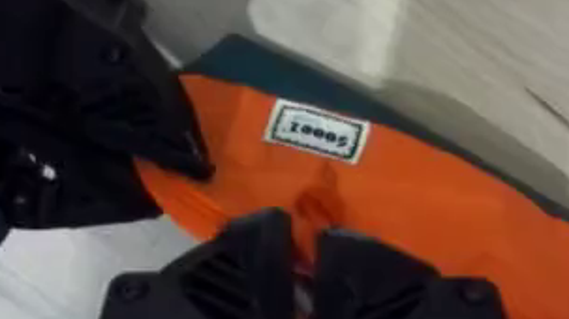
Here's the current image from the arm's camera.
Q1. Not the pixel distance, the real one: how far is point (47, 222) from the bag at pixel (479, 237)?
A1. Roughly 14.3cm

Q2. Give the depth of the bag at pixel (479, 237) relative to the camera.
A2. Roughly 22.9cm

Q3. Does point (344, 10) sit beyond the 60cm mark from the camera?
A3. No

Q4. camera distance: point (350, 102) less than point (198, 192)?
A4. No

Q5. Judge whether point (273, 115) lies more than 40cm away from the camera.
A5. No

